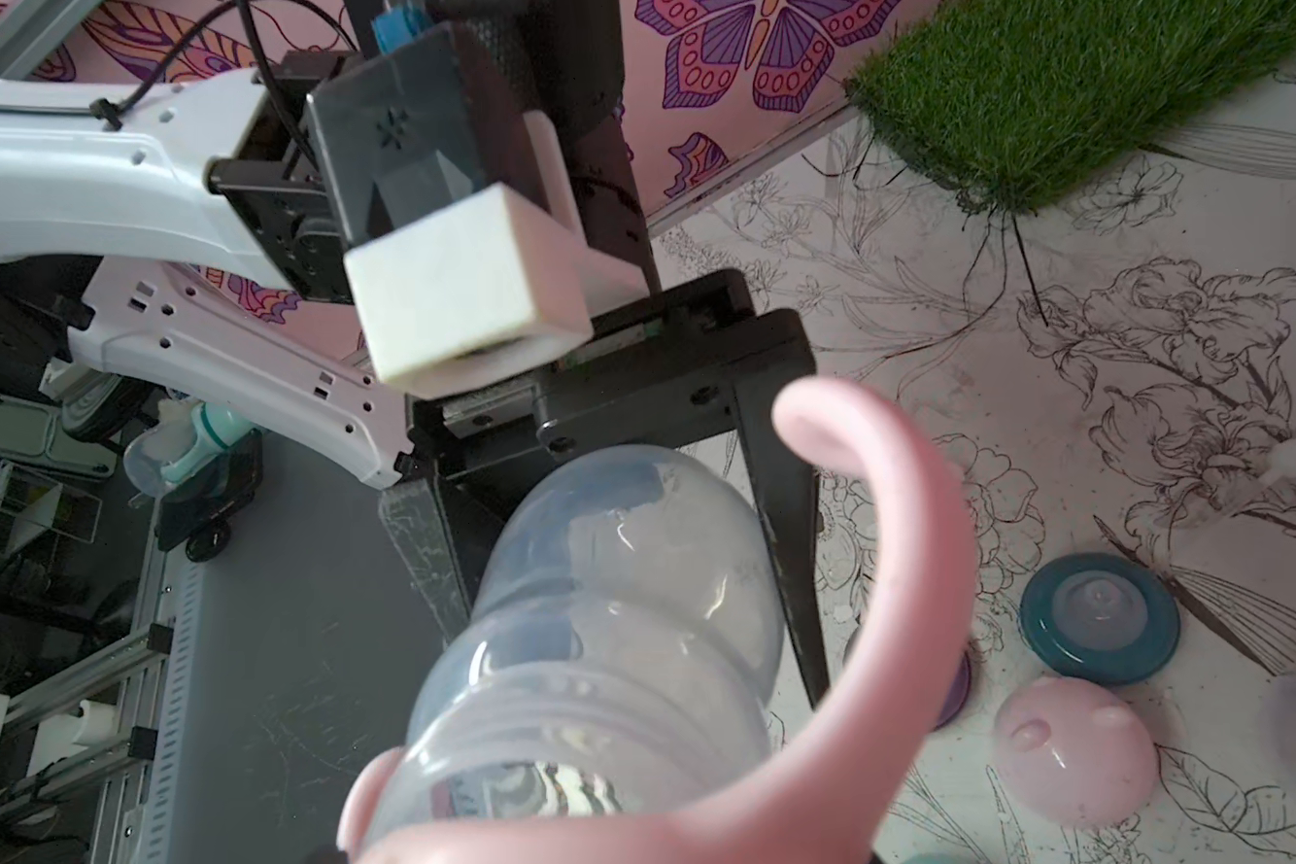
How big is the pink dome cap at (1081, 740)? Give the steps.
True size ≈ 6.5 cm
Edges: (1043, 817), (1106, 690)
Apparent size = √((1106 − 1043)² + (817 − 690)²) = 142 px
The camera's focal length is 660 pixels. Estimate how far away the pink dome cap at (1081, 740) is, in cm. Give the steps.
Depth = focal length × true size / apparent size = 660 × 6.5 / 142 = 30.2 cm
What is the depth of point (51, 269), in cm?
33.3
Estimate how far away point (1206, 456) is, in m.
0.368
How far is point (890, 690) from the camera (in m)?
0.068
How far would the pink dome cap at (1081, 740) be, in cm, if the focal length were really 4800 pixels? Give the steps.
Depth = focal length × true size / apparent size = 4800 × 6.5 / 142 = 219.7 cm
